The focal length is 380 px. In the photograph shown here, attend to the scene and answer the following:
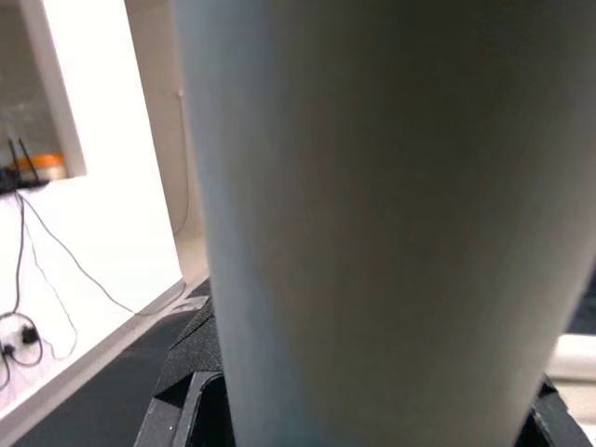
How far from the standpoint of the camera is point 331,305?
0.158 ft

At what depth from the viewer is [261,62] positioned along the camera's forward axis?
0.132 ft

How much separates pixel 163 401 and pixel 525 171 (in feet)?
0.215

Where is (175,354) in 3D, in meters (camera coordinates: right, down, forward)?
(-0.024, 0.026, 0.072)

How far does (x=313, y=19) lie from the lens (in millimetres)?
36

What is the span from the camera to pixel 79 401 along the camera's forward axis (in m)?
0.443

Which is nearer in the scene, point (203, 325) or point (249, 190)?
point (249, 190)

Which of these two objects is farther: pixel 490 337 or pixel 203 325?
pixel 203 325

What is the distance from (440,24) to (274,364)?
48mm

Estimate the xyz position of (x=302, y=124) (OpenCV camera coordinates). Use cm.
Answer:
(0.0, -1.0, 4.1)

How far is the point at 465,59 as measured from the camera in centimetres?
3.6

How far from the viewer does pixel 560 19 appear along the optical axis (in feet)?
0.113

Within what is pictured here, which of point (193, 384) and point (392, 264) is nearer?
point (392, 264)

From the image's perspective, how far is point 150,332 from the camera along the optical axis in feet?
1.939

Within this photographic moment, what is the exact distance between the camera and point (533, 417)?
6.3 centimetres

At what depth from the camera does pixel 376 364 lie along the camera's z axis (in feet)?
0.166

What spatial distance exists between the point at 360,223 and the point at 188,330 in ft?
0.167

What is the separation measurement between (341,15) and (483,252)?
30mm

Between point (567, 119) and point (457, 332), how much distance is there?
0.027m

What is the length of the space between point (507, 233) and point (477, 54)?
2.0 cm

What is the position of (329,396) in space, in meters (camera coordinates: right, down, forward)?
(0.004, 0.026, 0.055)
